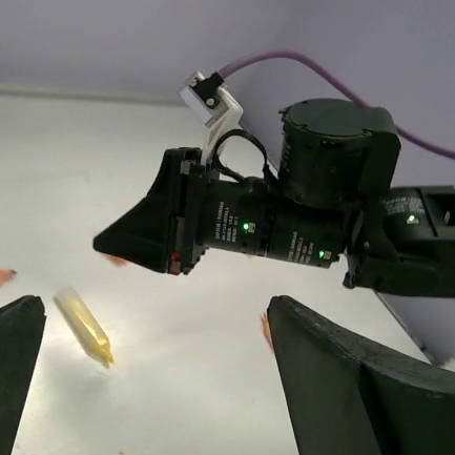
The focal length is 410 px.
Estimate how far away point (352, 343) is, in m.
0.096
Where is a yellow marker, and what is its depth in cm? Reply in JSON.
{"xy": [85, 326], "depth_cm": 45.5}
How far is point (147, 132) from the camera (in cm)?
75.3
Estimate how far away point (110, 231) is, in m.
0.350
